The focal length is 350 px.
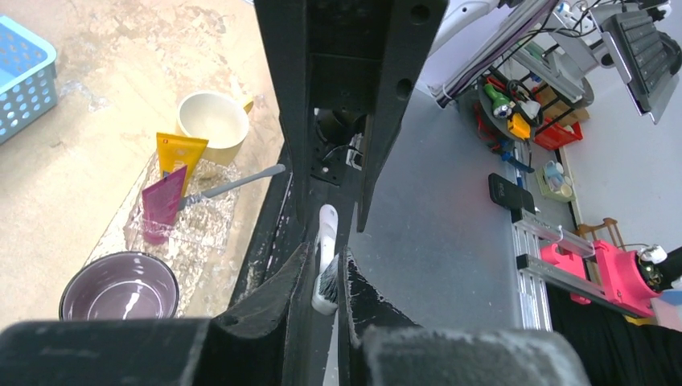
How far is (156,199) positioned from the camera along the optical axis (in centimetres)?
31.4

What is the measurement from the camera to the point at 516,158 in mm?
882

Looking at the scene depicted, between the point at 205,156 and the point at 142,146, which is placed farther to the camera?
the point at 142,146

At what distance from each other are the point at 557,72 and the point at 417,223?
998 mm

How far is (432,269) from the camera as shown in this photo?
23.87 inches

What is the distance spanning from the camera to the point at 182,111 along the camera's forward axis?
0.40 m

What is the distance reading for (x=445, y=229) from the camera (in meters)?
0.67

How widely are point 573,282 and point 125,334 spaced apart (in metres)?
0.92

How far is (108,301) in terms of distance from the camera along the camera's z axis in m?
0.36

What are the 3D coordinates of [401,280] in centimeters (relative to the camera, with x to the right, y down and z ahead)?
(9.2, 14.0, 56.6)

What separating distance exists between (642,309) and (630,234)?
1.77 metres

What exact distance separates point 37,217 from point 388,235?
1.529 ft

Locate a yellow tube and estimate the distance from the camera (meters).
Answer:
[178,151], 0.342 meters

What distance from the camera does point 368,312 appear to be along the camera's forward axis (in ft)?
0.26

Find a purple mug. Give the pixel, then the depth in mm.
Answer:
[121, 288], 368 mm

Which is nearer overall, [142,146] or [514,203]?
[142,146]

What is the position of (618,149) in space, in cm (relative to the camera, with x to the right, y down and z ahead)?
(192.6, -31.6, 242.4)

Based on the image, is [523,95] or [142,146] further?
[523,95]

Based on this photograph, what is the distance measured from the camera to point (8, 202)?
1.204 ft

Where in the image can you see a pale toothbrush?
(325, 286)

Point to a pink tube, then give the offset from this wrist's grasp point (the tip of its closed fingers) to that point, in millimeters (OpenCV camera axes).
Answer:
(163,201), offset (-165, -18, 179)

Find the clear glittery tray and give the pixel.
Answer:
[211,233]

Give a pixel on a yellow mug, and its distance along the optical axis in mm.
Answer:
[213,121], 460 mm
